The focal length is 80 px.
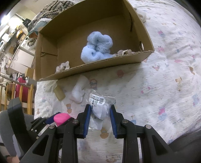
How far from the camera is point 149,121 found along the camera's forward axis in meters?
0.108

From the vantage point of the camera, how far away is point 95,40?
5.69 inches

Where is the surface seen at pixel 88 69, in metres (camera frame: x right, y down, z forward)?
(-0.029, -0.027, 0.181)

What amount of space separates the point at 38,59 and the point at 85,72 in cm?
16.4

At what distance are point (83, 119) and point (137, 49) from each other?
18.4 centimetres

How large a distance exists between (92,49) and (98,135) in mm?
183

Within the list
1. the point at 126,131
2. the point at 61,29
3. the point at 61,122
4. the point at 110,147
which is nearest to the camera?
the point at 126,131

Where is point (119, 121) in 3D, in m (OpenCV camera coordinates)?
(0.022, 0.044, 0.077)

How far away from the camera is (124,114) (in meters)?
0.142

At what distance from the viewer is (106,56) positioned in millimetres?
153

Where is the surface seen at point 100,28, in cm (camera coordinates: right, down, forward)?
(-0.1, -17.1, 21.0)

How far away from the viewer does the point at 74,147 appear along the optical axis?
0.042m

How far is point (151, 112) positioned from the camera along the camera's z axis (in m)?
0.114

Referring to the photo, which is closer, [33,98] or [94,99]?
[94,99]

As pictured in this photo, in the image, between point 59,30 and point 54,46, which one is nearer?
point 59,30

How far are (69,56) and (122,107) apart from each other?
0.228 meters

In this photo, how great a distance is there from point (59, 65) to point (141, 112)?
29.5 centimetres

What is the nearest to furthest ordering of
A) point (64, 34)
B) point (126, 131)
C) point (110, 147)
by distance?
point (126, 131) → point (110, 147) → point (64, 34)

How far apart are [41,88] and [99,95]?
293 mm

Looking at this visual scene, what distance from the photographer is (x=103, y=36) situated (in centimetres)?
13.8

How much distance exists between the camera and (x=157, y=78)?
0.133 metres

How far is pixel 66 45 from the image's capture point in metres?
0.250

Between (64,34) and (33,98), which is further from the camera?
(33,98)
